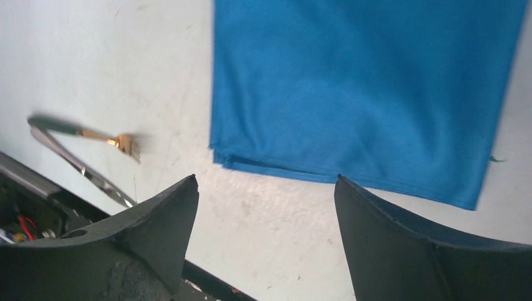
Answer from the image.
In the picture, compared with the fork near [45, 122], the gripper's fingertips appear lower.
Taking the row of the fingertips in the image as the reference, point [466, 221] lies below it.
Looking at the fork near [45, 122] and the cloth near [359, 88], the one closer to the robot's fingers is the cloth.
